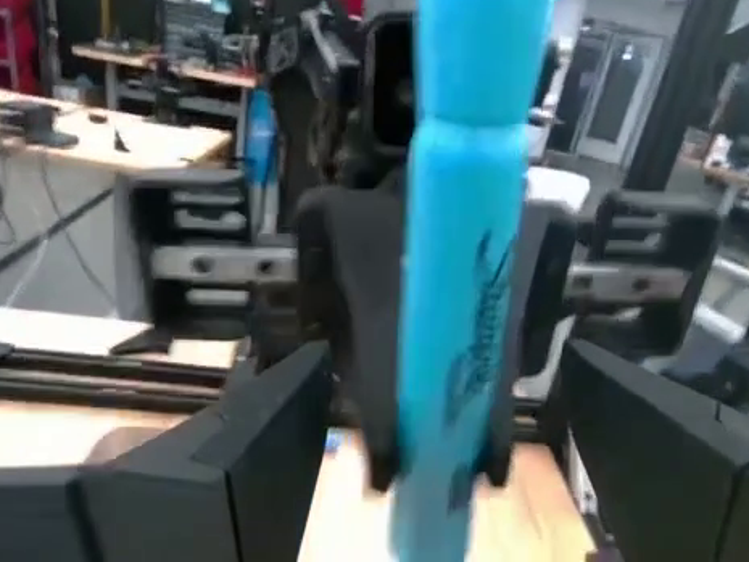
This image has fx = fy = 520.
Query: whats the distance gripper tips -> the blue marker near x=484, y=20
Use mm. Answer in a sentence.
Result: Right now, the blue marker near x=484, y=20 is 70 mm from the gripper tips.
